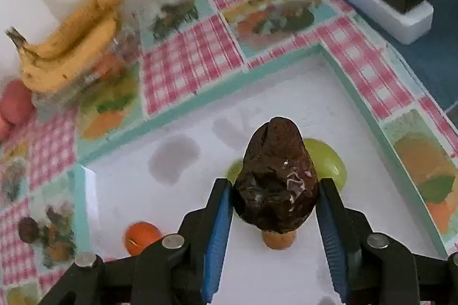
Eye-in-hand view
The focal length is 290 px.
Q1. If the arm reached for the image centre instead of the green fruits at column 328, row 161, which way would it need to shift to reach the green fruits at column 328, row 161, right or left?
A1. right

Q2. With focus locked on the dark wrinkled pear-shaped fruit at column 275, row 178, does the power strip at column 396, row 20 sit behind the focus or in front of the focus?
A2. behind the focus

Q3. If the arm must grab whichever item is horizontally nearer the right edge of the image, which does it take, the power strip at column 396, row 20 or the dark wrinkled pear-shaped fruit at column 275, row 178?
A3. the power strip

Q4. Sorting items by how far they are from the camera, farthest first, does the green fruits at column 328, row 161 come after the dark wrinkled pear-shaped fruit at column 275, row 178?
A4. no

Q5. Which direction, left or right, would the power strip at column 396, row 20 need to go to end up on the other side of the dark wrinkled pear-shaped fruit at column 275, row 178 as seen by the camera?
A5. left

